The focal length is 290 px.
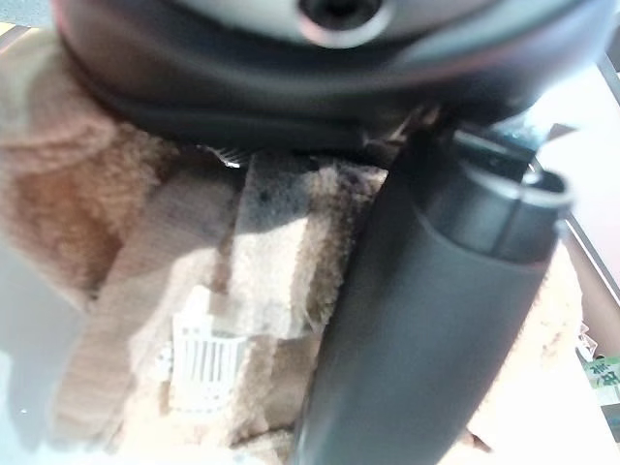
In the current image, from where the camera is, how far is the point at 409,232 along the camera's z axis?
52mm

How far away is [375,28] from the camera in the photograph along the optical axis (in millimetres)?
40

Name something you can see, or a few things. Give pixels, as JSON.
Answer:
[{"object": "fabric", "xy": [164, 290]}, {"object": "small white sewn-in label", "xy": [205, 350]}]

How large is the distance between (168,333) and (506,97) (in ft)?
0.266

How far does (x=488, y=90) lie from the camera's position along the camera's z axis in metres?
0.048

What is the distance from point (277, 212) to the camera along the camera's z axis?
0.207 feet

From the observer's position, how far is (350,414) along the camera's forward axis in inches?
2.51

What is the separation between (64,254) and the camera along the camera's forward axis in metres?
0.064

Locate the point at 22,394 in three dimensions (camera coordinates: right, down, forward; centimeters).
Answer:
(-8.4, 4.2, 8.0)

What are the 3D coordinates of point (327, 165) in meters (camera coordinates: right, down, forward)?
(0.001, -0.018, 0.066)

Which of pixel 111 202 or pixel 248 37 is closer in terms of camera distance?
pixel 248 37

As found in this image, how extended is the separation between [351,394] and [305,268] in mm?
28

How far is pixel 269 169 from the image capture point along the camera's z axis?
64 millimetres

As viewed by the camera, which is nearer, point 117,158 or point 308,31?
point 308,31

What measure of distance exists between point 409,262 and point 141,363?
0.062m

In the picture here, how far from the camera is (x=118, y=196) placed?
0.206ft

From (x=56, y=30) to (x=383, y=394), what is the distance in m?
0.091
